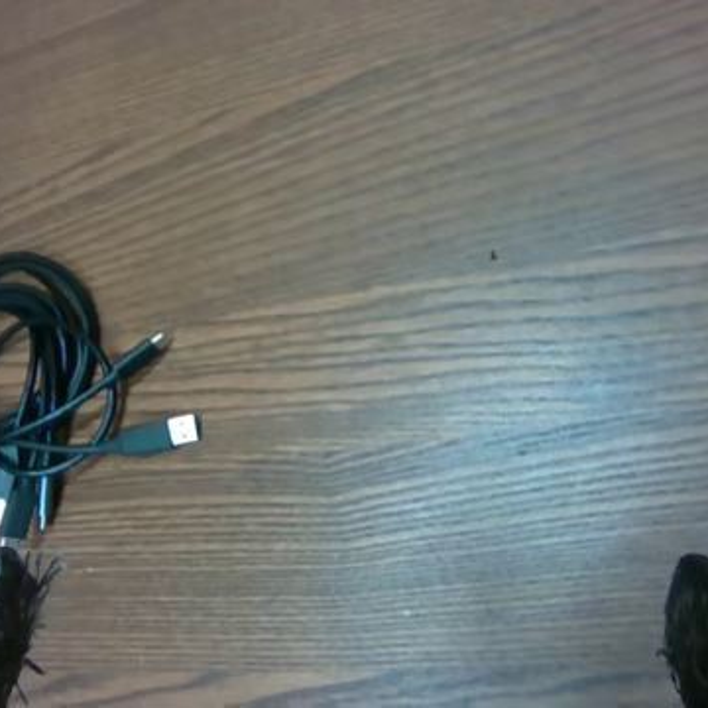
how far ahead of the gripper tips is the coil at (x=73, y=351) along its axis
~0.232 m
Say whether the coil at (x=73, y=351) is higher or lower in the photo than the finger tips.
higher
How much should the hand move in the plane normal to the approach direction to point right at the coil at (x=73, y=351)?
left: 0.152 m and down: 0.068 m
